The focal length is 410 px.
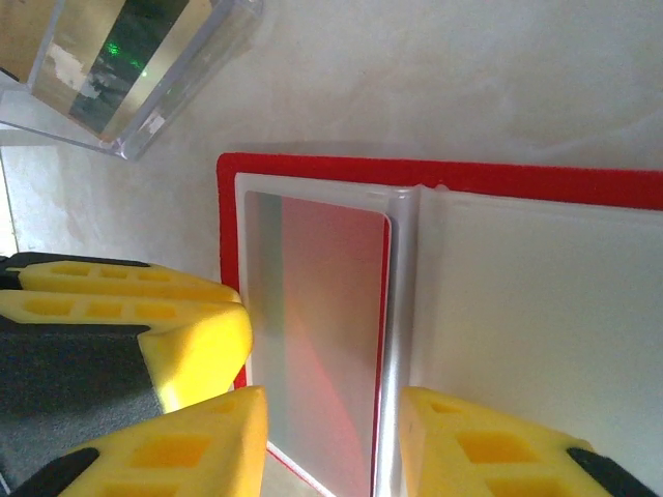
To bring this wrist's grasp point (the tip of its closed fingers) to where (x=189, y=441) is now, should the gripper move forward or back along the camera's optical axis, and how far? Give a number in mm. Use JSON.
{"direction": "back", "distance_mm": 23}

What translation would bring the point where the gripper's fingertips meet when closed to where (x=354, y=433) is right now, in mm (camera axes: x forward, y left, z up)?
(17, -6, -14)

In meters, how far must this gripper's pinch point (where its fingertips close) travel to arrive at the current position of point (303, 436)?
0.041

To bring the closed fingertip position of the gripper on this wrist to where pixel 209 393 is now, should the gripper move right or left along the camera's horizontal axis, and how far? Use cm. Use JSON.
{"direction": "left", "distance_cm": 3.3}

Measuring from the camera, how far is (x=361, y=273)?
98 mm

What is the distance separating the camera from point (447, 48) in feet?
0.274

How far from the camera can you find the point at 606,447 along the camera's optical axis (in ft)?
0.238

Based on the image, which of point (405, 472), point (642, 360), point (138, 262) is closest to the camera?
point (642, 360)

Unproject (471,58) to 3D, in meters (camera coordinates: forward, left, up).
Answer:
(0.081, -0.028, 0.039)

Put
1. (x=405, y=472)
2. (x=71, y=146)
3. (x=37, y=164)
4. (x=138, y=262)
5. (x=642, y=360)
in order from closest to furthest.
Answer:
(x=642, y=360), (x=405, y=472), (x=138, y=262), (x=71, y=146), (x=37, y=164)

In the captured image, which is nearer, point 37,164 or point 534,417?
point 534,417

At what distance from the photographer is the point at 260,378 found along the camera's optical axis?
0.137 meters

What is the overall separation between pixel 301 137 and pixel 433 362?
0.069m

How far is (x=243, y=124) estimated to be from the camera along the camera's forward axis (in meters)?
0.129

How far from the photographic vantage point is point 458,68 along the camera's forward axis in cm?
8.3

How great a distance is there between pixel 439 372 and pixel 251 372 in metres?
0.073

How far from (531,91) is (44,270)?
133 mm

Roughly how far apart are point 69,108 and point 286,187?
0.347 feet

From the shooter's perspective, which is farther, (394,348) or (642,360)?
(394,348)

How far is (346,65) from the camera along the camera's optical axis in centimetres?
10.0

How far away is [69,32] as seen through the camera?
0.418 feet

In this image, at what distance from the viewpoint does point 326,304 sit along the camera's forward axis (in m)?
0.108

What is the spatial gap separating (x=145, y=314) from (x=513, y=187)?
0.305 feet

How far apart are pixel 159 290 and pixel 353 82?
8.3cm

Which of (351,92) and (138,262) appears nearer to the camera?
(351,92)

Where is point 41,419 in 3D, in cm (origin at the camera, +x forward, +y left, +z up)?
(8.6, 6.2, -3.6)

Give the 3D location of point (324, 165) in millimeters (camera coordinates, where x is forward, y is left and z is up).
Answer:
(107, 2, 23)
